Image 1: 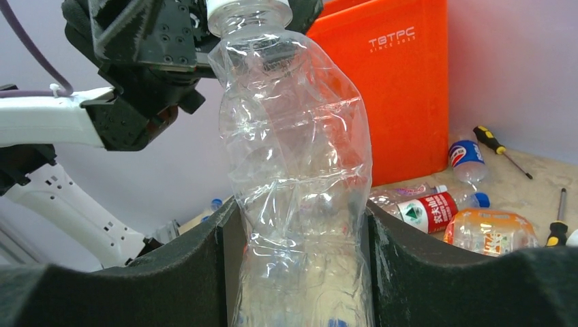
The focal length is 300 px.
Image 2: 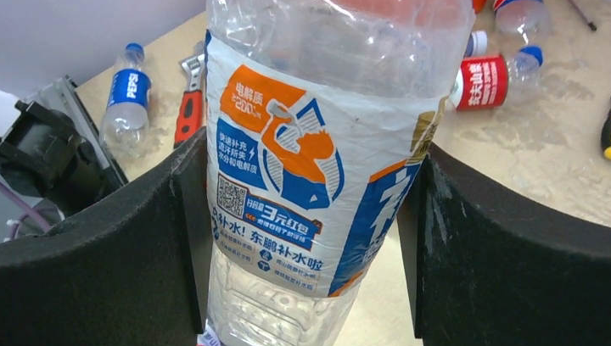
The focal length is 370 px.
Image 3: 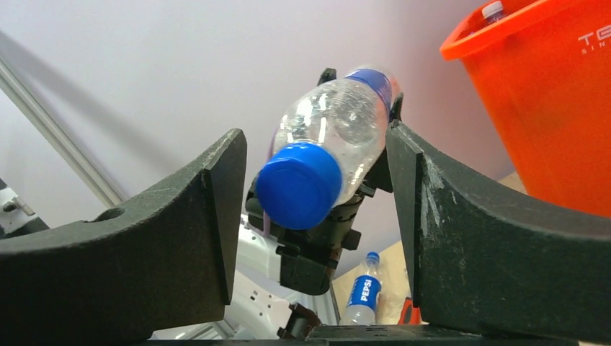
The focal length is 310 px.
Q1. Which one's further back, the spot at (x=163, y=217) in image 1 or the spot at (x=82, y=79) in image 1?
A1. The spot at (x=163, y=217) in image 1

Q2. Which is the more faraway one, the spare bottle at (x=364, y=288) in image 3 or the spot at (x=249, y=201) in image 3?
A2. The spare bottle at (x=364, y=288) in image 3

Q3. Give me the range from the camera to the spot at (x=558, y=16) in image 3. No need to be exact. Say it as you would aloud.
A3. Three hundred forty-six millimetres

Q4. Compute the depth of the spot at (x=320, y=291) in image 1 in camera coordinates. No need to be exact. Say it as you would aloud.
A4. One hundred thirty millimetres

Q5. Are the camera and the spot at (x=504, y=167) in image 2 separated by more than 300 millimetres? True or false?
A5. True

